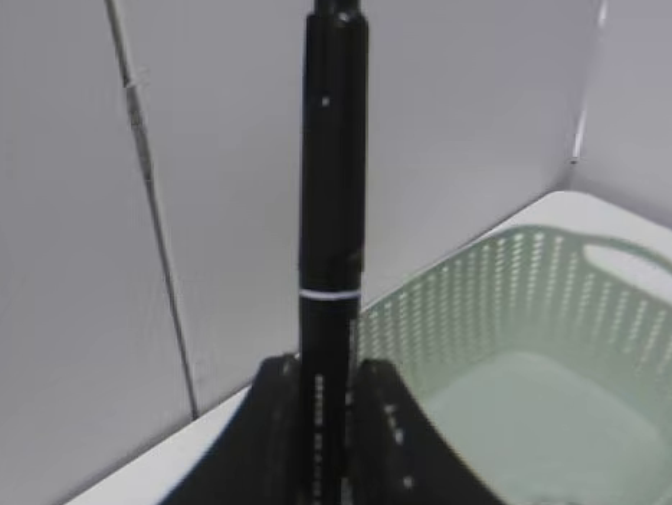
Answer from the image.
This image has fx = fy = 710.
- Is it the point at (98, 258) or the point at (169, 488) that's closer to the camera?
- the point at (98, 258)
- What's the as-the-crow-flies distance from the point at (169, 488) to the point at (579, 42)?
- about 42.9 cm
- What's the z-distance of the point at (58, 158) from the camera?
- about 29.7 cm
